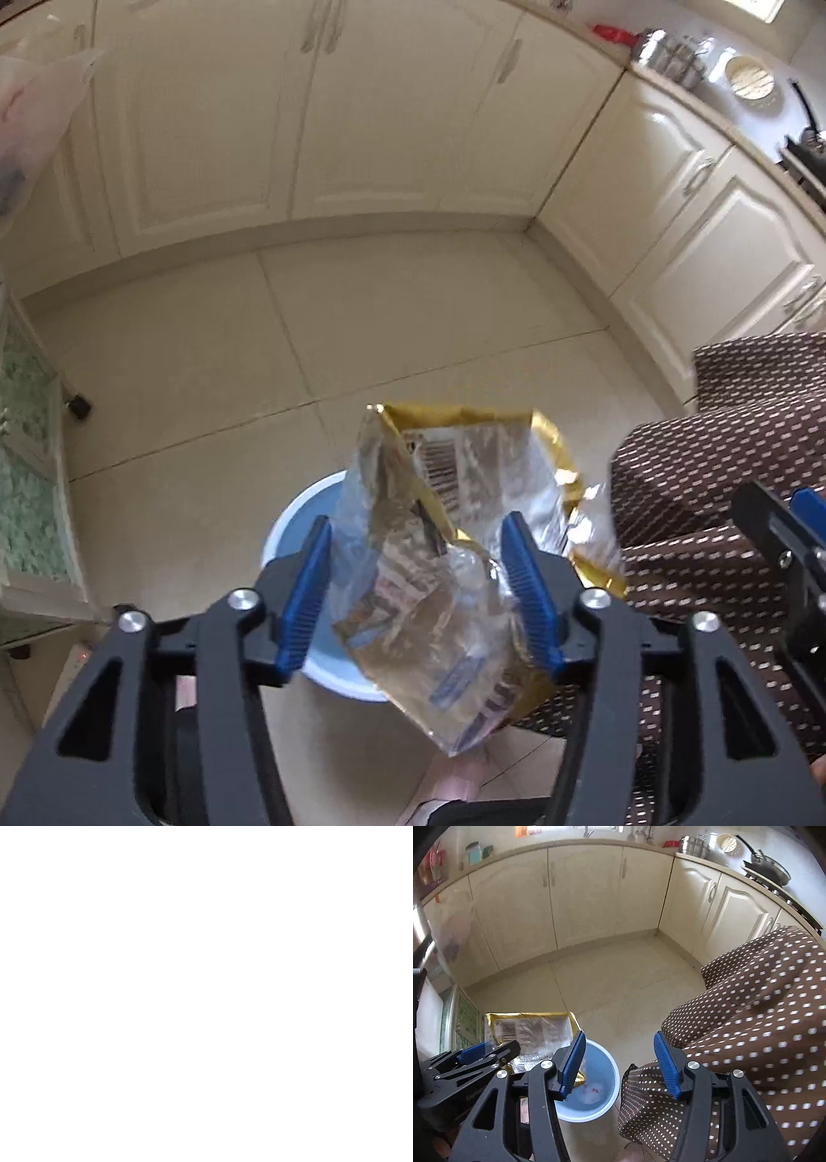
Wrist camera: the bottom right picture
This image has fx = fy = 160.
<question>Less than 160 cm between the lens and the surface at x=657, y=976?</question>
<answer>yes</answer>
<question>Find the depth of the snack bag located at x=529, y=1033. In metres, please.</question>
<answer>0.180 m</answer>
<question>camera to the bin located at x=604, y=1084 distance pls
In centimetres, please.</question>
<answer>51.2 cm</answer>
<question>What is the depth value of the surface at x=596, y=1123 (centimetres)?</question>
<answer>46.7 cm</answer>
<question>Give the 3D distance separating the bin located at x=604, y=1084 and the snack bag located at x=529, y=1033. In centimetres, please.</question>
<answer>43.6 cm</answer>
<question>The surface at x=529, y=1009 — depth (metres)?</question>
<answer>0.775 m</answer>
